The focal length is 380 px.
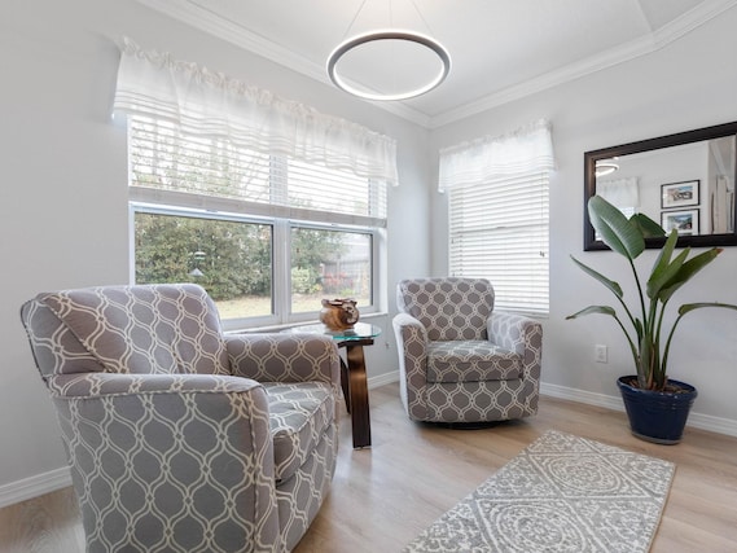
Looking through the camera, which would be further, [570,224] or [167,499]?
[570,224]

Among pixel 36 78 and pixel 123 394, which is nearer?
pixel 123 394

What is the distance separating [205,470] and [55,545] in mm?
903

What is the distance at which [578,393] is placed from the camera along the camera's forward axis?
2.75 metres

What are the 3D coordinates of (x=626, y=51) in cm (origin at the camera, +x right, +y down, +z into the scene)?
(171, -149, 250)

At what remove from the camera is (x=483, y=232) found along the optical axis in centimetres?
332

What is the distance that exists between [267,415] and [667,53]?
3.09m

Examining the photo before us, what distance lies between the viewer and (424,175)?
359 centimetres

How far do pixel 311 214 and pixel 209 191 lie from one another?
706 mm

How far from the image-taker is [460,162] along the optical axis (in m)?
3.31

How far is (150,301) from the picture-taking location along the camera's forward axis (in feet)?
4.96

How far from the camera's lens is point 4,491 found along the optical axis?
1628mm

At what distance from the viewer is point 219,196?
88.9 inches

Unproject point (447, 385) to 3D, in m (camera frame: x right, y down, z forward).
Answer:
(0.47, 0.65, 2.25)

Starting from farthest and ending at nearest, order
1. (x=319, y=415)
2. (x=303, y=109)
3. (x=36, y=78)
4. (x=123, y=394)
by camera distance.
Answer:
(x=303, y=109) → (x=36, y=78) → (x=319, y=415) → (x=123, y=394)

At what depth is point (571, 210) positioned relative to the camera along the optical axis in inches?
109

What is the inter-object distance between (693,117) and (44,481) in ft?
12.9

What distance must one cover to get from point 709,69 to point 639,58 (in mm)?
405

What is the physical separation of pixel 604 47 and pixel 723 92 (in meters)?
0.76

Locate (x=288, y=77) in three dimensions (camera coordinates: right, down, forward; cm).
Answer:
(-54, -135, 257)

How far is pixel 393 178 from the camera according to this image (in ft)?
10.2

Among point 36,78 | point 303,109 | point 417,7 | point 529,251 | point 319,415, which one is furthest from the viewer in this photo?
point 529,251

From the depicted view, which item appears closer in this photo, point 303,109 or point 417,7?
point 417,7
